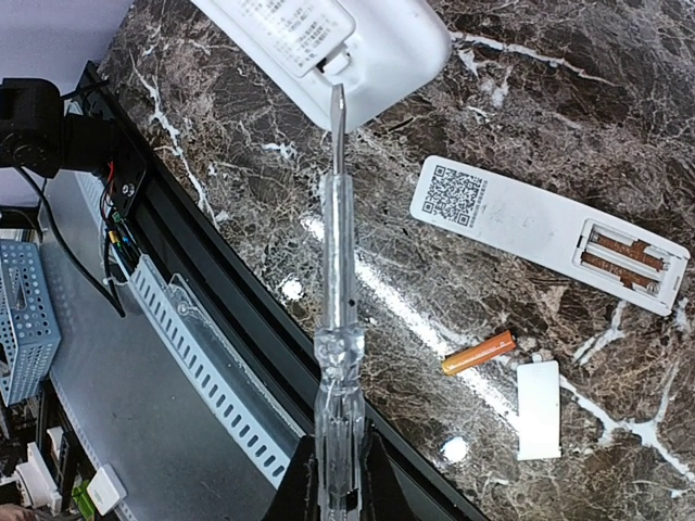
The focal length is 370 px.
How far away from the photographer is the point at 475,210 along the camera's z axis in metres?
0.175

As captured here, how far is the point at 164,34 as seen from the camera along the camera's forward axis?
328mm

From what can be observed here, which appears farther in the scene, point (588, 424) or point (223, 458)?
point (223, 458)

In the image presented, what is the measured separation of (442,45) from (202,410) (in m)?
0.326

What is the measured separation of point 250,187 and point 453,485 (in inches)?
9.92

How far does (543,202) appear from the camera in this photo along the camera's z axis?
0.519 ft

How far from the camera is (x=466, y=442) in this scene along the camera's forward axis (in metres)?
0.198

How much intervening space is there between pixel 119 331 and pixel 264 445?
0.721 ft

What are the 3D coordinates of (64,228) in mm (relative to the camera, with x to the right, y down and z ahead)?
(-397, -47, 440)

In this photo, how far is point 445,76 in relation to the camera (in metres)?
0.197

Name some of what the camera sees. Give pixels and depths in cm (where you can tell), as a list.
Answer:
- held remote (337, 38): 7.8 cm
- clear screwdriver (337, 271)
- orange battery (478, 353): 18.7 cm
- loose white cover (539, 410): 17.5 cm

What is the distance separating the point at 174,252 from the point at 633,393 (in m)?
0.359

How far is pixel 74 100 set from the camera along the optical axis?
432 millimetres

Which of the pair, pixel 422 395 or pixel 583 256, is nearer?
pixel 583 256

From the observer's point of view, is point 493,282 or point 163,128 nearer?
point 493,282

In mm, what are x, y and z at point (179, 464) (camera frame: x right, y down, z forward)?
(-165, 213, 327)

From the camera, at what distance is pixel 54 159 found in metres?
0.278

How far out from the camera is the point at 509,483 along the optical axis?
18.4 centimetres
